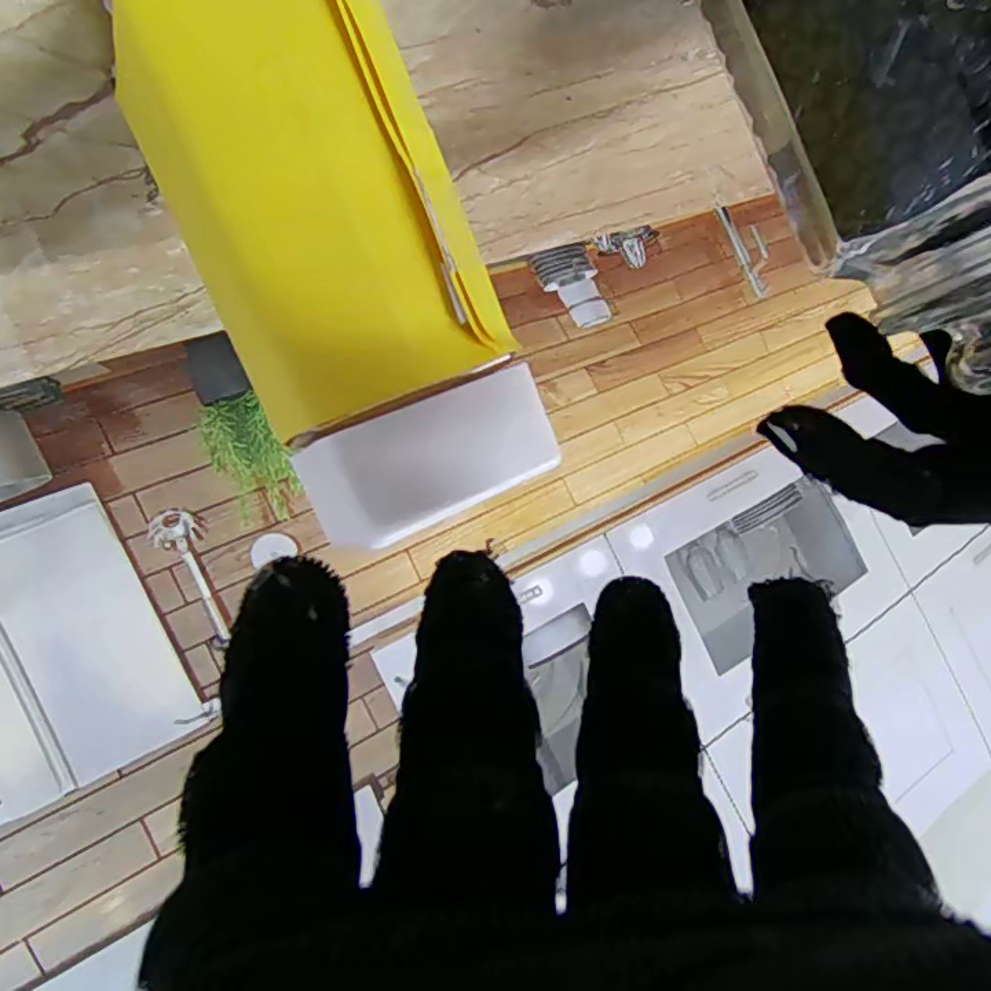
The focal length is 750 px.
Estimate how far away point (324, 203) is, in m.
0.176
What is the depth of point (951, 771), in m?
0.788
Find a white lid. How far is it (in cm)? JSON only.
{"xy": [428, 467], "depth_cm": 19.1}
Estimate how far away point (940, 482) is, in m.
0.234
